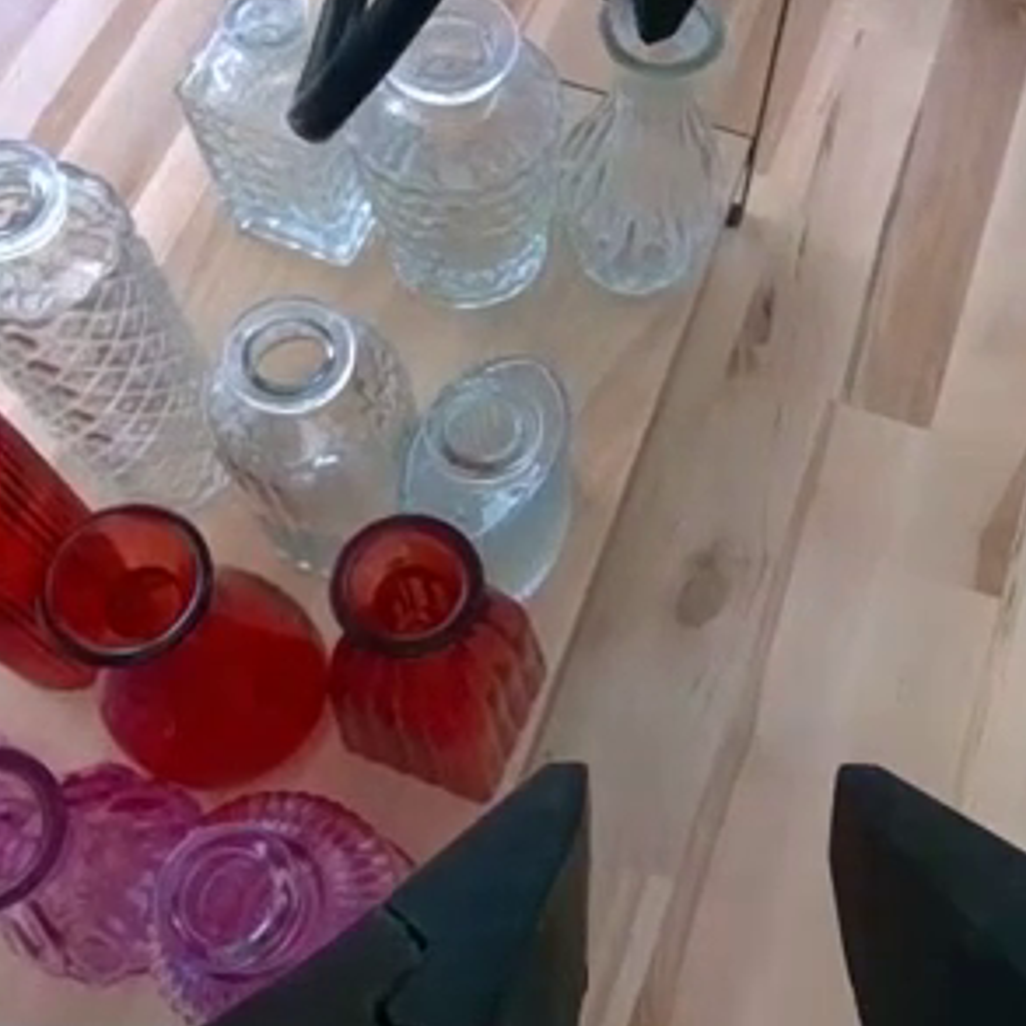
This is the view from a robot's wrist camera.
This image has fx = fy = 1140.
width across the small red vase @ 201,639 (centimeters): 5.9
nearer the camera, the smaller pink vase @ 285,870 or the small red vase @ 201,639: smaller pink vase
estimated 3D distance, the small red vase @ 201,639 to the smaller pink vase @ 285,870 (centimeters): 7.9
